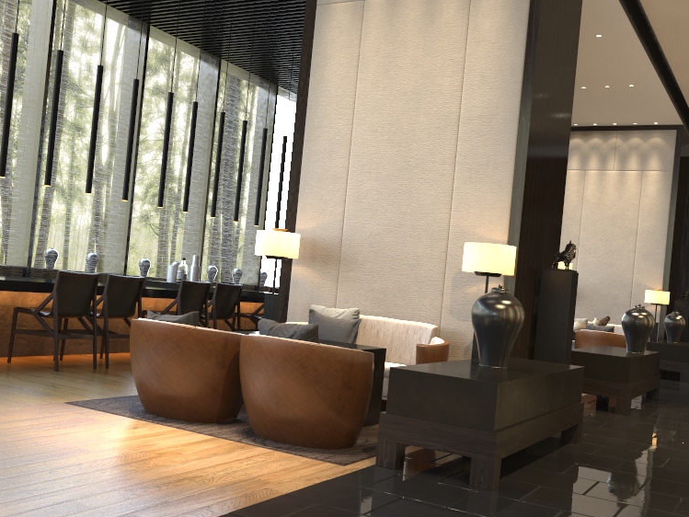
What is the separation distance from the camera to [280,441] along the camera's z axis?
14.9 feet

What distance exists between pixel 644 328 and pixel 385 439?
486 cm

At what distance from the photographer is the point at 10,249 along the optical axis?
28.9 feet

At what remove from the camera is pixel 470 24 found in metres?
6.61

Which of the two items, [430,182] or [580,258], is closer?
[430,182]

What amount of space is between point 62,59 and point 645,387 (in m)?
6.41

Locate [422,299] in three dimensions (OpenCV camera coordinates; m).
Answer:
(0.63, 0.33, 6.62)

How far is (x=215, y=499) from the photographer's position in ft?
10.8

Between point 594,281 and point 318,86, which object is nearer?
point 318,86

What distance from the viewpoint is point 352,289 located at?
692cm

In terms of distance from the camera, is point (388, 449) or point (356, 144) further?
point (356, 144)

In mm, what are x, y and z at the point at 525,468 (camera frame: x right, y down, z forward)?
(999, 1162, 4541)

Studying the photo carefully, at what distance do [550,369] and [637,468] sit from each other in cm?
75

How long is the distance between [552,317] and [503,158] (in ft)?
4.41

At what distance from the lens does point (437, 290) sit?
657cm

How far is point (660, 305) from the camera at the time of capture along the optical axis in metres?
14.2

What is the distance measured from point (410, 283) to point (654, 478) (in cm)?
258

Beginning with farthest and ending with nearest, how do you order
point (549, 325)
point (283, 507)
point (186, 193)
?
point (186, 193), point (549, 325), point (283, 507)

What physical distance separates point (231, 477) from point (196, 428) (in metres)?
1.11

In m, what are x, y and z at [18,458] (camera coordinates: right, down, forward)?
(-1.48, 0.91, 3.60)

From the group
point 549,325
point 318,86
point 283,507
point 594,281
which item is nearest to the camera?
point 283,507

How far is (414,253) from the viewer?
6683 mm

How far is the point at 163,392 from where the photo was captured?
484 cm
